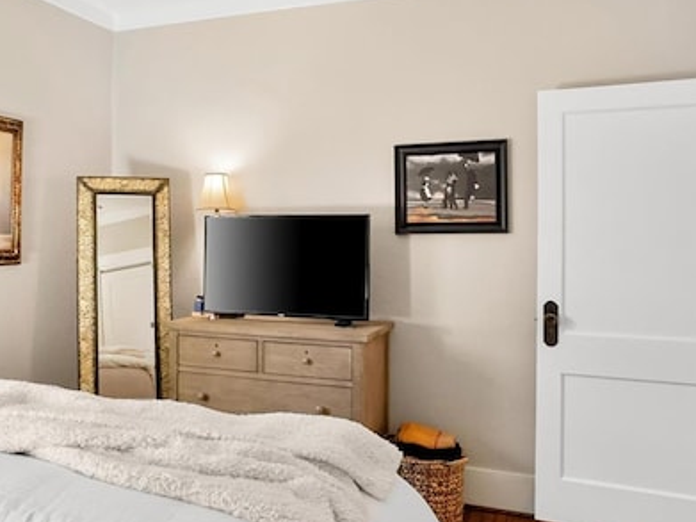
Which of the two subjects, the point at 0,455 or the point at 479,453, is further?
the point at 479,453

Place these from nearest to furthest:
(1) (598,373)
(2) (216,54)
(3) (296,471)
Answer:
1. (3) (296,471)
2. (1) (598,373)
3. (2) (216,54)

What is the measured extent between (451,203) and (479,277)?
1.21ft

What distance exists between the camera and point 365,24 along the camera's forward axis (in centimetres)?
332

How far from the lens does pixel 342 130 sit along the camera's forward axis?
335 cm

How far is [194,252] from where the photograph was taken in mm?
3584

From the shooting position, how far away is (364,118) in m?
3.32

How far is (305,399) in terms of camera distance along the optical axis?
2.94 m

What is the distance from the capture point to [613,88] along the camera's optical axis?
285 cm

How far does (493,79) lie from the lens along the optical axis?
314cm

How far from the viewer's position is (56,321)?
330cm

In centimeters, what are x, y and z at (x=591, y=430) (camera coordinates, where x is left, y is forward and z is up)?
(-103, 289, -72)

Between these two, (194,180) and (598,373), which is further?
(194,180)

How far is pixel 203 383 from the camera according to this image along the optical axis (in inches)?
122

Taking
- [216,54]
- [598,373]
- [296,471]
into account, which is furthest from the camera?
[216,54]

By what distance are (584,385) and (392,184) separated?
126 centimetres

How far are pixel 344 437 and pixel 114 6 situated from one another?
3.09 meters

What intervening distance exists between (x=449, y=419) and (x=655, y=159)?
1.46m

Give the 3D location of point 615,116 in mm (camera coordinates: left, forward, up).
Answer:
(-1105, 2857, 598)

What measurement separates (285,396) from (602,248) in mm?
1504

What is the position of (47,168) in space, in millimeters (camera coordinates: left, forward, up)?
(1521, 3279, 467)

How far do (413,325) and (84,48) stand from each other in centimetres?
228
